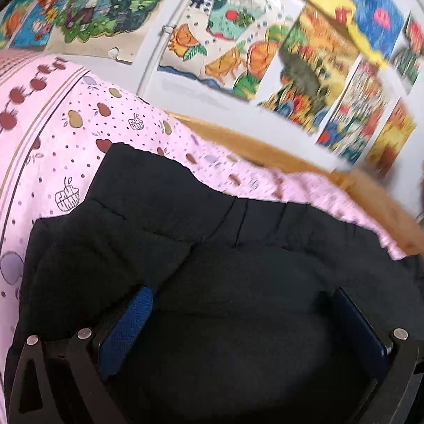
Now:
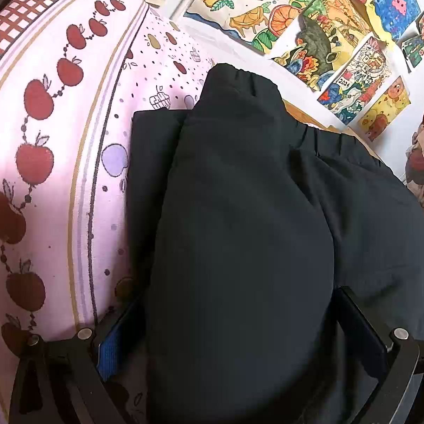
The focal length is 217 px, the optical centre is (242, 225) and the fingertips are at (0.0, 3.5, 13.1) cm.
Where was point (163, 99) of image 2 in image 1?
[71, 195]
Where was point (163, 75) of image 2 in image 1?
[77, 162]
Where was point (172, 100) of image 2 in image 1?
[82, 195]
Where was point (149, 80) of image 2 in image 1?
[57, 171]
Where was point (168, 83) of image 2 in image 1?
[79, 172]
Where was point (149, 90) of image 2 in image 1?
[56, 184]
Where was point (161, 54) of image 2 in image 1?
[81, 133]
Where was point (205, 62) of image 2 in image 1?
[152, 127]
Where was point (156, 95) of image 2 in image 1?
[62, 190]
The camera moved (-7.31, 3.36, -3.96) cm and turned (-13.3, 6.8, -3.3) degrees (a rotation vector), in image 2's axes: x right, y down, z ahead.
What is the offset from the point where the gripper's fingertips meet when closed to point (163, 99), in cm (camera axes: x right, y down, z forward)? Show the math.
Match in image 1: (71, 195)
Lens distortion: too large to triangulate
Estimated depth ≈ 12.5 cm
Right of the camera ≈ -5.5 cm
Down from the camera ≈ -8.7 cm
Offset = (right, down, depth) - fingertips = (-5.5, -8.7, 12.5) - (0.0, 3.5, 13.1) = (-5.5, -12.2, -0.6) cm
Between the fingers? no
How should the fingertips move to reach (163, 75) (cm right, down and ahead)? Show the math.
Match in image 1: (77, 162)
Lens distortion: too large to triangulate
Estimated depth ≈ 12.8 cm
Right of the camera ≈ -6.0 cm
Down from the camera ≈ -11.4 cm
Offset = (right, down, depth) - fingertips = (-6.0, -11.4, 12.8) - (0.0, 3.5, 13.1) = (-6.0, -14.9, -0.3) cm
Between the fingers? no
